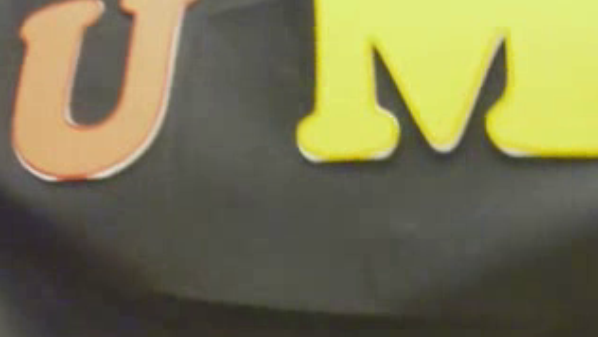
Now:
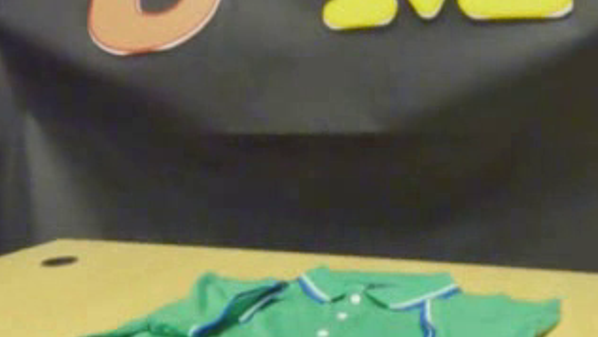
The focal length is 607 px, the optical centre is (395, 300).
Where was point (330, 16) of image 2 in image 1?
[307, 141]
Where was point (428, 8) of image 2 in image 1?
[444, 135]
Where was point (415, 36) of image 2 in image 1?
[426, 178]
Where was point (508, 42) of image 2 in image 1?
[559, 192]
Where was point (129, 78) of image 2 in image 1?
[60, 213]
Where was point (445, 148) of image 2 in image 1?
[470, 334]
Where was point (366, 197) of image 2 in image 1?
out of view
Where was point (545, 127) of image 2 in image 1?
out of view
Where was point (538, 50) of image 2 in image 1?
out of view
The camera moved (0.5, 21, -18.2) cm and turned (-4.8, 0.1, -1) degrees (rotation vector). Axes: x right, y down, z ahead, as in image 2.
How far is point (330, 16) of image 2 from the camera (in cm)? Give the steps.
Same point in image 1: (307, 141)
Lens distortion: too large to triangulate
Estimated depth ≈ 74.7 cm
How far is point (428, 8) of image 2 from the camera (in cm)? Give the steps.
Same point in image 1: (444, 135)
Lens distortion: too large to triangulate
Estimated depth ≈ 69.8 cm
